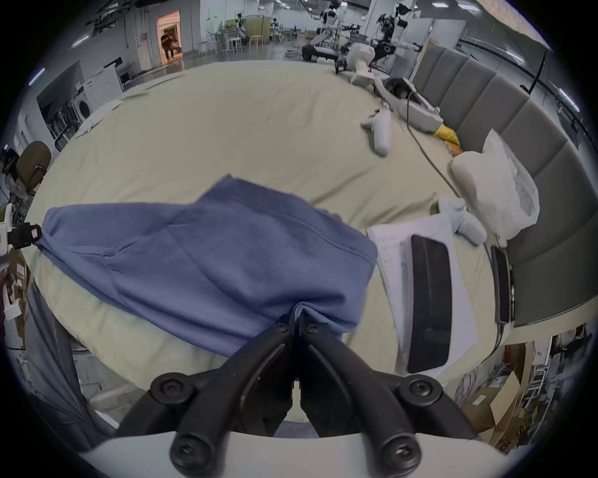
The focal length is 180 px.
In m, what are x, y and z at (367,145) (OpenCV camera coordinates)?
(0.120, -0.168, 0.272)

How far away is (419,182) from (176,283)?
14.25 inches

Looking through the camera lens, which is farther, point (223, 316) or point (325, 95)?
point (325, 95)

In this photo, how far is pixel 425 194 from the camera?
242 millimetres

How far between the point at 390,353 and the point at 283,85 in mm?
597

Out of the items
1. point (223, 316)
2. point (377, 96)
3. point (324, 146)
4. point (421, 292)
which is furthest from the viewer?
point (377, 96)

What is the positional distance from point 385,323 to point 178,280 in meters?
0.20

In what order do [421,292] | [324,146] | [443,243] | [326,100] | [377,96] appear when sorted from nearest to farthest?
[421,292]
[443,243]
[324,146]
[326,100]
[377,96]

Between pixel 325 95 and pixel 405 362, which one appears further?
pixel 325 95

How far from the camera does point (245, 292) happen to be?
0.375 ft

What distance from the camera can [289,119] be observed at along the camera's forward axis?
0.907 feet

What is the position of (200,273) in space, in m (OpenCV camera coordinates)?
(-0.076, 0.027, 0.122)

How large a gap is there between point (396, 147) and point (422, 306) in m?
0.29

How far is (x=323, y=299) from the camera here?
0.11m

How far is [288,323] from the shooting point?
0.09 meters

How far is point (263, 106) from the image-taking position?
0.954 ft

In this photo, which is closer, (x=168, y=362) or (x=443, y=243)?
(x=168, y=362)

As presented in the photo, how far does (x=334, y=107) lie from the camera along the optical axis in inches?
12.64

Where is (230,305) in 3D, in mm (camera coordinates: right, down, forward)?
(-49, 47, 114)

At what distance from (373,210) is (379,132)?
0.580ft

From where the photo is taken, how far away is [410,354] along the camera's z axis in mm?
131

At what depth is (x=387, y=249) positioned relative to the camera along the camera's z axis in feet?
0.61

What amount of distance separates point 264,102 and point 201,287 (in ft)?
1.23
